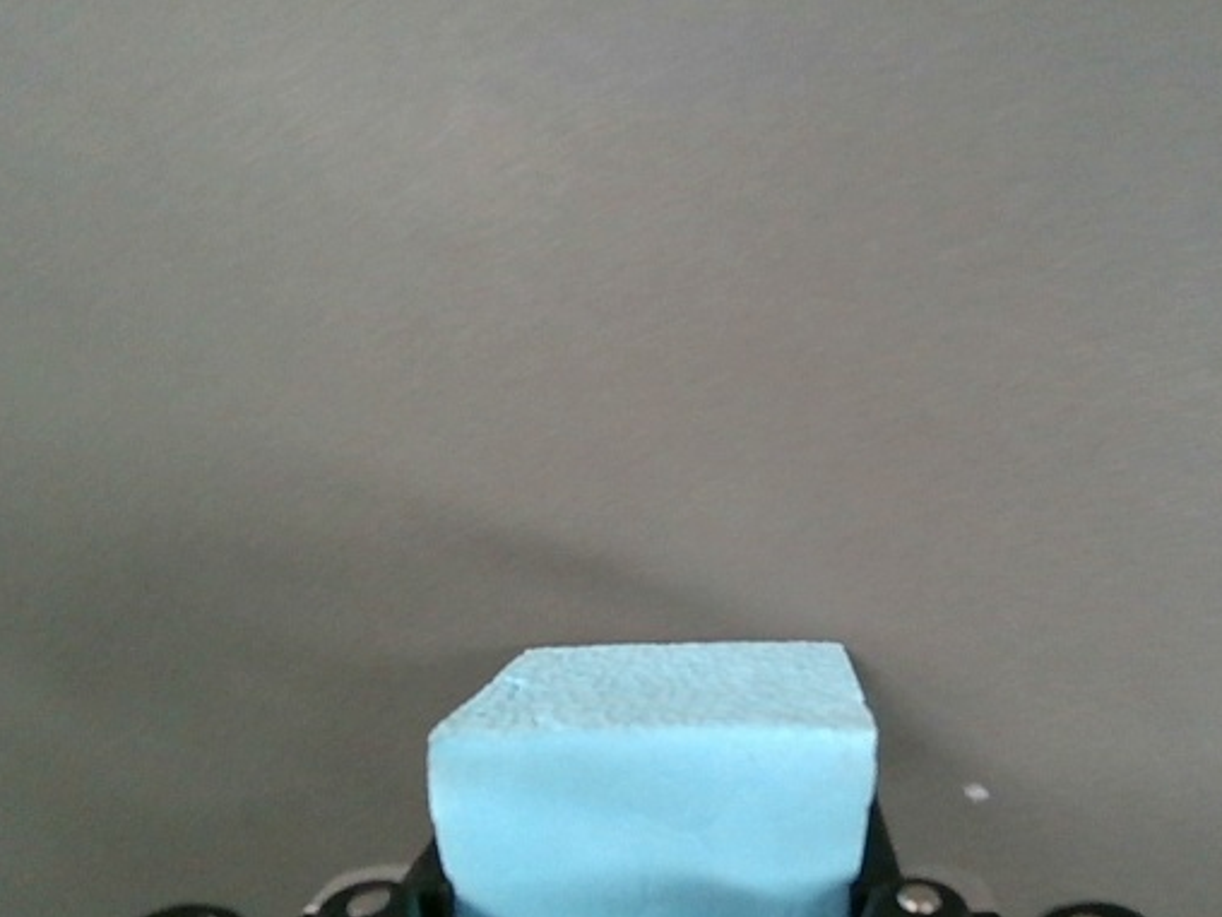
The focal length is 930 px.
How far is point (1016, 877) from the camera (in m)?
0.174
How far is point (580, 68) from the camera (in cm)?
17.7
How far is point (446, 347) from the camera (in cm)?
18.1
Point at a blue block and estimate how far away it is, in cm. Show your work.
Pixel: (650, 809)
Endpoints: (443, 859), (859, 859)
Size in pixels = 859 − 443 = 416 px
Actual size ≈ 5.4 cm
Distance = focal length × actual size / size in pixels = 930 × 5.4 / 416 = 12.1 cm
